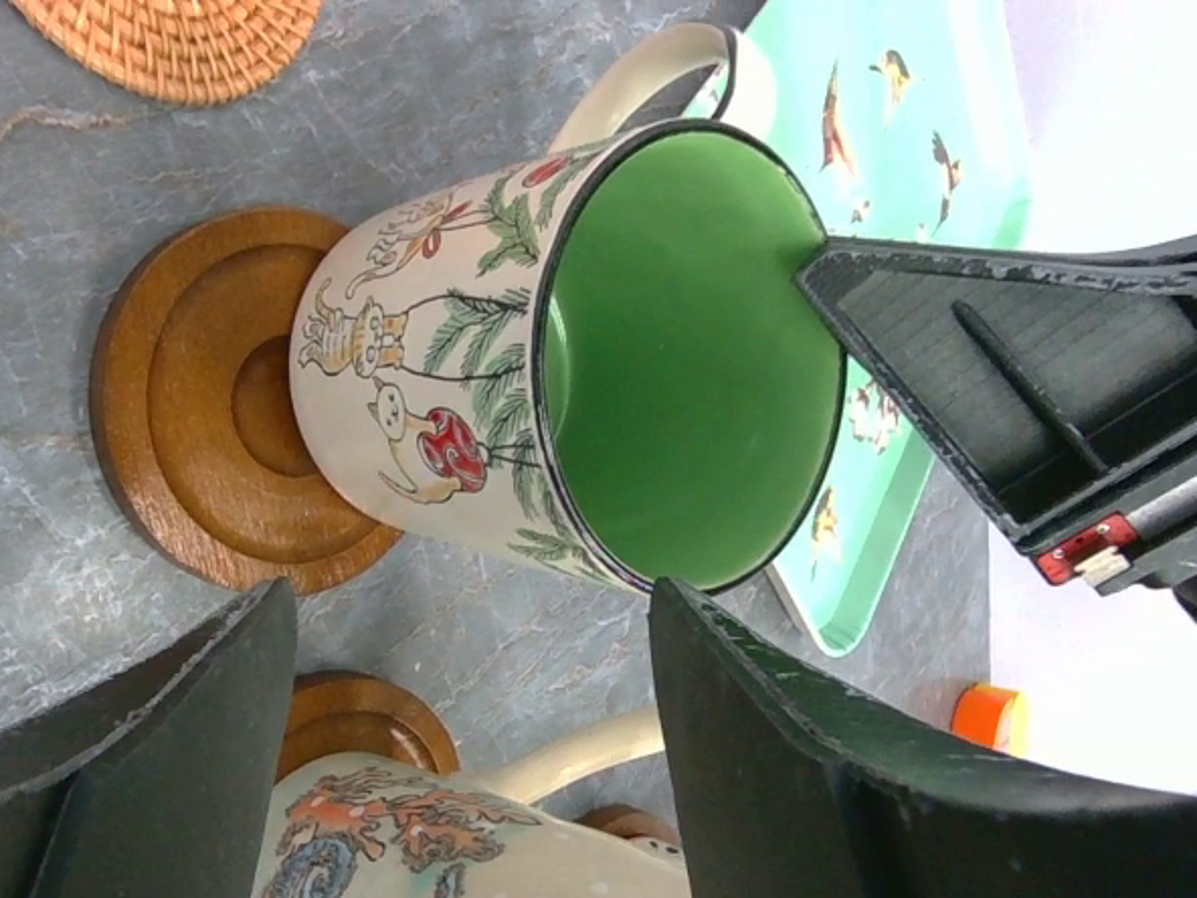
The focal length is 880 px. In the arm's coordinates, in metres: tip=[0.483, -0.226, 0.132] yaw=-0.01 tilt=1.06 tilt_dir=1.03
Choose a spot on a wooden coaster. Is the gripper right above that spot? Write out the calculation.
Wooden coaster: at (215, 480)
Going straight down, the gripper lands at: (192, 548)
Error right in the image: about 0.007 m
Error up in the image: about 0.018 m
Image right, in the arm's axes = (cos(yaw), sin(yaw)) = (cos(-0.01), sin(-0.01)) = (1.000, -0.010)
Image up, in the arm's axes = (-sin(yaw), cos(yaw)) = (0.010, 1.000)
Move = error right * image right + error up * image up = 0.007 * (1.000, -0.010) + 0.018 * (0.010, 1.000) = (0.007, 0.018) m
New position = tip + move = (0.483, -0.226) + (0.007, 0.018) = (0.490, -0.208) m
Length of the move = sqrt(0.007^2 + 0.018^2) = 0.019 m
Lined up (within 0.02 m)? 0.019 < 0.02, so yes
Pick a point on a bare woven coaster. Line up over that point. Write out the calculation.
Bare woven coaster: at (193, 51)
Going straight down, the gripper lands at: (192, 548)
Error right in the image: about 0.000 m
Error up in the image: about 0.129 m
Image right, in the arm's axes = (cos(yaw), sin(yaw)) = (cos(-0.01), sin(-0.01)) = (1.000, -0.010)
Image up, in the arm's axes = (-sin(yaw), cos(yaw)) = (0.010, 1.000)
Move = error right * image right + error up * image up = 0.000 * (1.000, -0.010) + 0.129 * (0.010, 1.000) = (0.001, 0.129) m
New position = tip + move = (0.483, -0.226) + (0.001, 0.129) = (0.484, -0.097) m
Length of the move = sqrt(0.001^2 + 0.129^2) = 0.129 m
Lined up to begin with (within 0.02 m)? 0.129 >= 0.02, so no
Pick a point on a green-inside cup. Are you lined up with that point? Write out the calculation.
Green-inside cup: at (692, 354)
Going straight down, the gripper lands at: (192, 548)
Error right in the image: about 0.100 m
Error up in the image: about 0.052 m
Image right, in the arm's axes = (cos(yaw), sin(yaw)) = (cos(-0.01), sin(-0.01)) = (1.000, -0.010)
Image up, in the arm's axes = (-sin(yaw), cos(yaw)) = (0.010, 1.000)
Move = error right * image right + error up * image up = 0.100 * (1.000, -0.010) + 0.052 * (0.010, 1.000) = (0.101, 0.051) m
New position = tip + move = (0.483, -0.226) + (0.101, 0.051) = (0.584, -0.175) m
Length of the move = sqrt(0.101^2 + 0.051^2) = 0.113 m
Lined up (within 0.02 m)? 0.113 >= 0.02, so no
